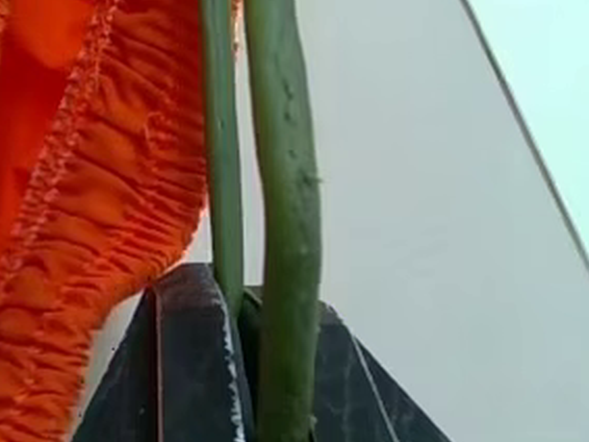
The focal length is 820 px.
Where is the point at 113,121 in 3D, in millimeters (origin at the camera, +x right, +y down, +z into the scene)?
(-23, -12, 101)

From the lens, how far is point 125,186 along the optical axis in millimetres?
100

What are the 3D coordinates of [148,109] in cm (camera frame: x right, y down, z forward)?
(-1.8, -1.4, 10.2)

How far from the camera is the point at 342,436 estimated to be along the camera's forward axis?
65mm

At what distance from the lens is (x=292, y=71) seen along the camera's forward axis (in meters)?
0.065

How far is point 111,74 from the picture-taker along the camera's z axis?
0.337 feet

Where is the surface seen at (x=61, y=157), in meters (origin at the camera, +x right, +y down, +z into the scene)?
(-0.029, -0.008, 0.099)

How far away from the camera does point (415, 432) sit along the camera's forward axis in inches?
2.64

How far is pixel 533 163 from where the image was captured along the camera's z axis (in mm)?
302

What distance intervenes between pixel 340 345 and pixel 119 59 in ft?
0.167

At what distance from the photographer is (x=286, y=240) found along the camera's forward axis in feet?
0.213

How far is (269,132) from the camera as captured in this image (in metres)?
0.065

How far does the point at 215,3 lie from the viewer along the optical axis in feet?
0.302
